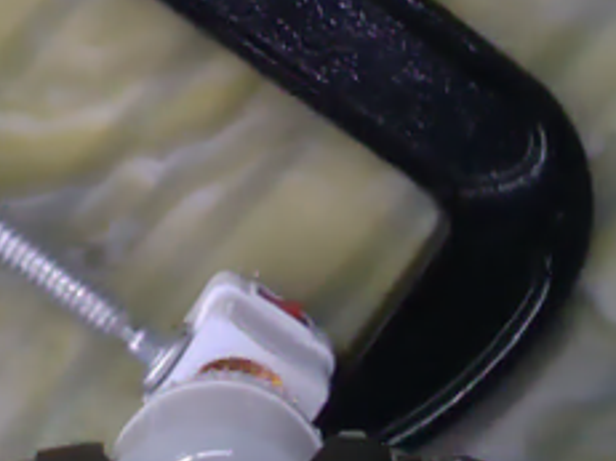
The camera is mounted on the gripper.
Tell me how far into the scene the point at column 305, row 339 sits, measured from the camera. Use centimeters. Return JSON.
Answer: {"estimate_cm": 33.8}
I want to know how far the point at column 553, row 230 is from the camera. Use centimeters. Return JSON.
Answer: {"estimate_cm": 35.0}
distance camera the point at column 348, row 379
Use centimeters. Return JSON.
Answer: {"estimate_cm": 35.6}
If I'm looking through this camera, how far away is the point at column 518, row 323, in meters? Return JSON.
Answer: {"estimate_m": 0.355}
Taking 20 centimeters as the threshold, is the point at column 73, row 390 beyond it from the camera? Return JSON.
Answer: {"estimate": true}
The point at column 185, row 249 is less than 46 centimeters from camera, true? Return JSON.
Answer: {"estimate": true}
